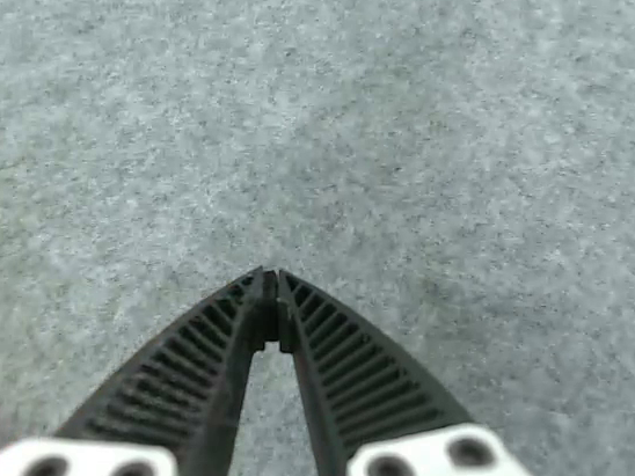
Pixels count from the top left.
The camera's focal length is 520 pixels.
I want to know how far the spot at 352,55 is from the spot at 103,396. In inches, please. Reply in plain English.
The Euclidean distance from the spot at 352,55 to the spot at 103,396 measures 6.5 inches.

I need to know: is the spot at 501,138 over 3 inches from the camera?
Yes.

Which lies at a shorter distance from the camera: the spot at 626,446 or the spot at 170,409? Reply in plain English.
Depth-wise, of the spot at 626,446 and the spot at 170,409, the nearer is the spot at 170,409.

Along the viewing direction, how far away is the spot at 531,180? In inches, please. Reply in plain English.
The spot at 531,180 appears at a camera distance of 7.7 inches.

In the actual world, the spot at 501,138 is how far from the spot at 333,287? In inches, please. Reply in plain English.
distance from the spot at 501,138 to the spot at 333,287 is roughly 3.4 inches

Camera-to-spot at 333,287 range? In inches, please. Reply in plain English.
The camera sees the spot at 333,287 at a depth of 7.3 inches.

